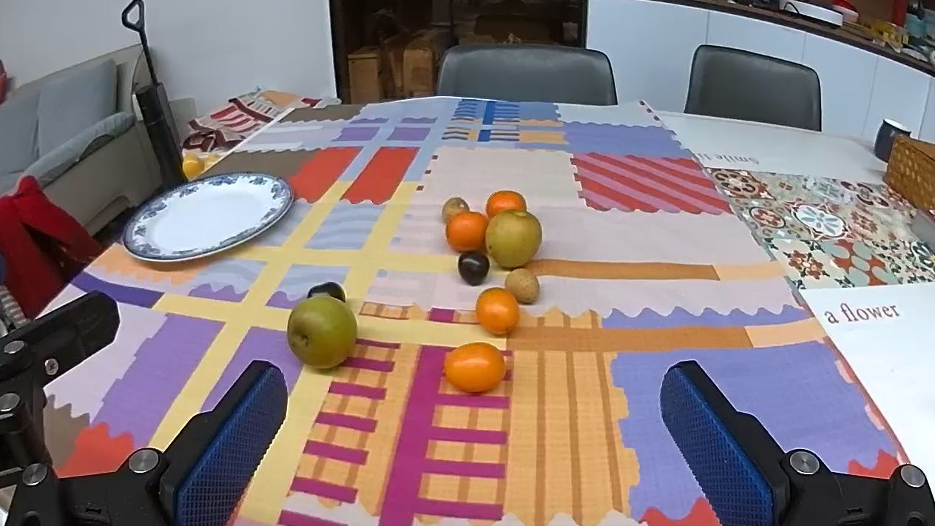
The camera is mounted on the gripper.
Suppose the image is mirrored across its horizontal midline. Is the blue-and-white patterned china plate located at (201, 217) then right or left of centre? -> Left
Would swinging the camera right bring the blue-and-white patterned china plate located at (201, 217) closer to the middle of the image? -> No
